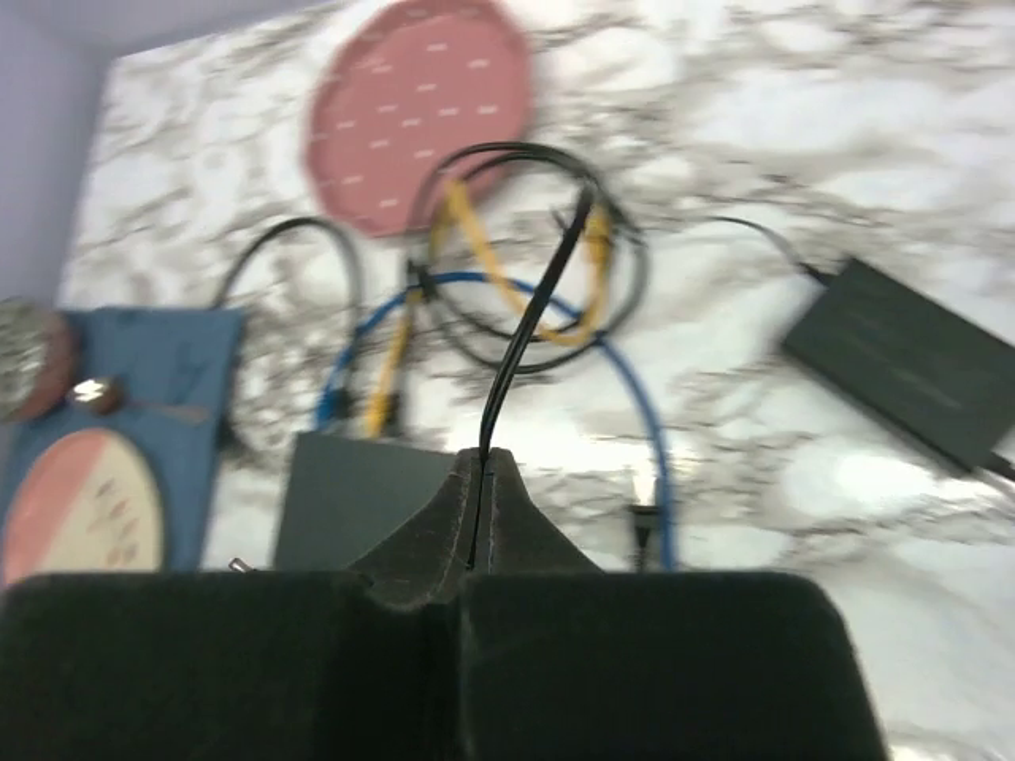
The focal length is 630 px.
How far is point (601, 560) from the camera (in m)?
0.364
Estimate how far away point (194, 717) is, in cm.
2.9
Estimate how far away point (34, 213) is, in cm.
63.4
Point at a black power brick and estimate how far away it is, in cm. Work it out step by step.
Position in the image: (900, 355)
Edges: (881, 419), (952, 312)
Span in pixels = √((952 - 881)² + (419 - 312)²) = 128 px
True span ≈ 5.8 cm
Depth = focal length · true span / span in pixels = 630 · 5.8 / 128 = 28.5 cm
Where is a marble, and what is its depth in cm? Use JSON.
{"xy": [847, 126], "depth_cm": 35.1}
